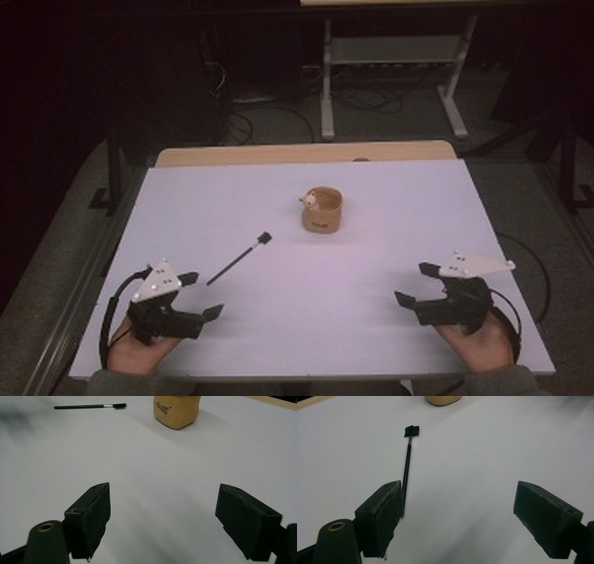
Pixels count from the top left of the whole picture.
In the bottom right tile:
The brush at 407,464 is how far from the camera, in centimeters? 21.4 centimeters
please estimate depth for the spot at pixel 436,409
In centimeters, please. 30.1 centimeters
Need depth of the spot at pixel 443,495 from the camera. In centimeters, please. 18.5 centimeters
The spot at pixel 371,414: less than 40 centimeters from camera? yep
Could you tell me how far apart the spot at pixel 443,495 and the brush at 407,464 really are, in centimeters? 7.0 centimeters
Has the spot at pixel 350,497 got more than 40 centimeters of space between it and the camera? nope
